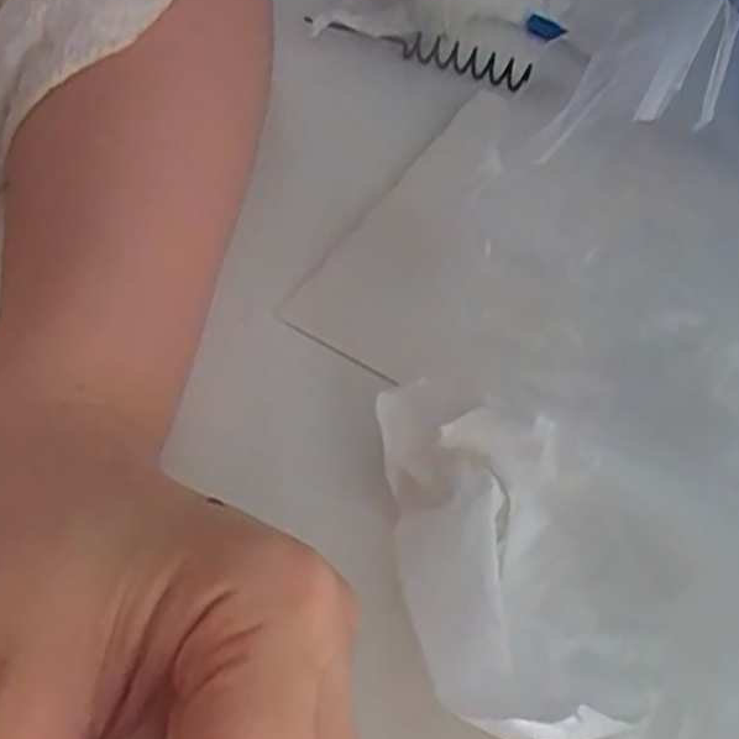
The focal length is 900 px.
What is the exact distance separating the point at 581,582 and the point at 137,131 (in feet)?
0.570

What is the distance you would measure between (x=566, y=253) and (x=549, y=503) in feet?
0.268

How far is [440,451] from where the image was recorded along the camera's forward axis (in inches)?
9.26

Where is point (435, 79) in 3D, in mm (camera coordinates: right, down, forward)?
(27, -120, 371)

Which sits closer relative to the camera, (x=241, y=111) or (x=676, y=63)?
(x=676, y=63)

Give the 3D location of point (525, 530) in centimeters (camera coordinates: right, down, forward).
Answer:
(3.9, 4.1, 22.6)

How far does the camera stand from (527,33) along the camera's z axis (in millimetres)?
389

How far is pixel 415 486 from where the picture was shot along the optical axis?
9.32 inches

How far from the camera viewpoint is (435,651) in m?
0.180

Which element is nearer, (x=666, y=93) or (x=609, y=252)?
(x=666, y=93)

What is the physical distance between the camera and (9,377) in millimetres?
210

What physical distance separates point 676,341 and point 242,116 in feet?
0.481

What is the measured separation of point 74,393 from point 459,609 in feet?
0.320

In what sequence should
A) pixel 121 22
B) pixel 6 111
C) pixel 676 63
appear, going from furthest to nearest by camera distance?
pixel 6 111 → pixel 121 22 → pixel 676 63

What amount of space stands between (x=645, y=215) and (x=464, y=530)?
114mm

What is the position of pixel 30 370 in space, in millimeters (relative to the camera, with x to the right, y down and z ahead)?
(-78, 0, 211)

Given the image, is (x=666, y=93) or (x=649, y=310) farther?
(x=649, y=310)

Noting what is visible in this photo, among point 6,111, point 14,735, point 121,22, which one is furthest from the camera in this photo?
point 6,111

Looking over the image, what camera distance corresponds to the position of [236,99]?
10.80 inches

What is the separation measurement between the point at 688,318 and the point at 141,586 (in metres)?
0.176

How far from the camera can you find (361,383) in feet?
0.910

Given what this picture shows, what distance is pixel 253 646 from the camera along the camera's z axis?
14.9 cm

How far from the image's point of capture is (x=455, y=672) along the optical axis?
17.5 cm
